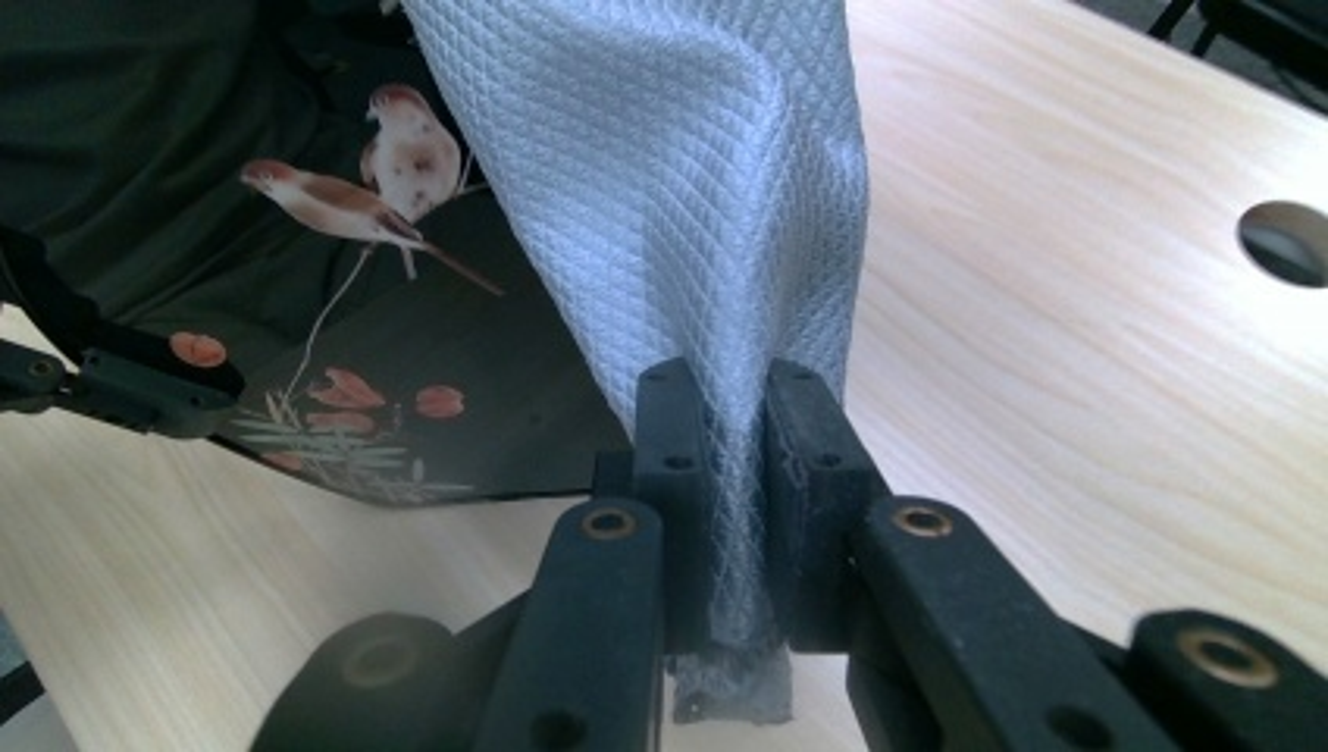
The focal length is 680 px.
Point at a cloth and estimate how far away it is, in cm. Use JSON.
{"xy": [656, 114], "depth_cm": 10.3}
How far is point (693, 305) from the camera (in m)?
0.100
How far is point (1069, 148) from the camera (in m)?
0.347
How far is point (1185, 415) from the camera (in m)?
0.287
